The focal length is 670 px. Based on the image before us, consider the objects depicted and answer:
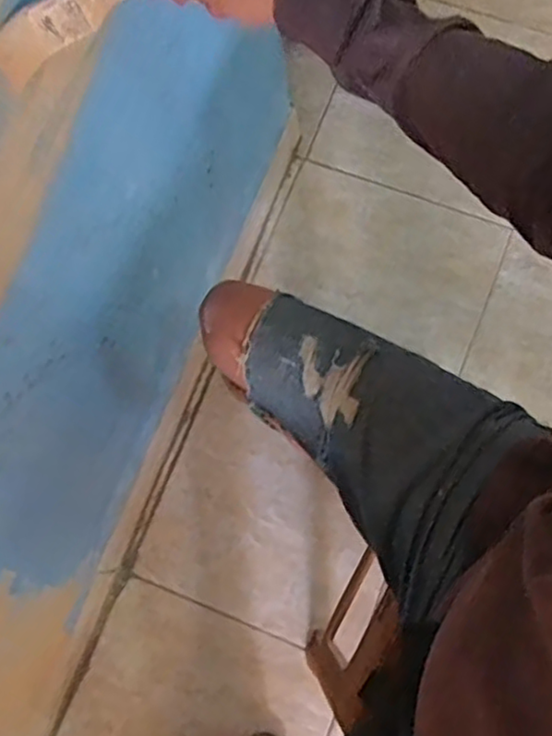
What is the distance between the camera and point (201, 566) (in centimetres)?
110.7

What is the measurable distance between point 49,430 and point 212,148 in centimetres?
43.0

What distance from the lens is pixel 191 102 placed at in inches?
32.37

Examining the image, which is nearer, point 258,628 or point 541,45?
point 258,628

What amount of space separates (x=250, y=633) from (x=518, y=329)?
0.679 meters

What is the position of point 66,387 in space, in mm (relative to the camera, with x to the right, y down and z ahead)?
(-233, 22, 758)

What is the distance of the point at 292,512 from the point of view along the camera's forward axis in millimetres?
1104

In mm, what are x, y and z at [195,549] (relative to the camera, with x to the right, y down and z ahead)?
(-134, 303, 1114)

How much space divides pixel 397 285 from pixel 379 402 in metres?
0.659

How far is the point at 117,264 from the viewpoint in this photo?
0.774 metres

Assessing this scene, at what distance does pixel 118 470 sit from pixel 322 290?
0.483 meters

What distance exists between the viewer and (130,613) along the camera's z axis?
1093 millimetres

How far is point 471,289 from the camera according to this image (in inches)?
46.40

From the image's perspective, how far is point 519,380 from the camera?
1.151 meters

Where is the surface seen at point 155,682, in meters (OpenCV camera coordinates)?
(-0.194, 0.507, 1.067)

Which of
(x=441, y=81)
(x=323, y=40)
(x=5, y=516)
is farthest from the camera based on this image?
(x=5, y=516)

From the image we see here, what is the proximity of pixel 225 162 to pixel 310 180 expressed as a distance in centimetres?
31.5

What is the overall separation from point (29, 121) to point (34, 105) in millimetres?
13

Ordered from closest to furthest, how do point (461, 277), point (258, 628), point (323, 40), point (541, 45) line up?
point (323, 40) → point (258, 628) → point (461, 277) → point (541, 45)

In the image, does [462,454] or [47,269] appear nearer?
[462,454]

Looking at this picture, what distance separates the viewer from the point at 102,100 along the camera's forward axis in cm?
65.3

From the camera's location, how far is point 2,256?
0.586 metres
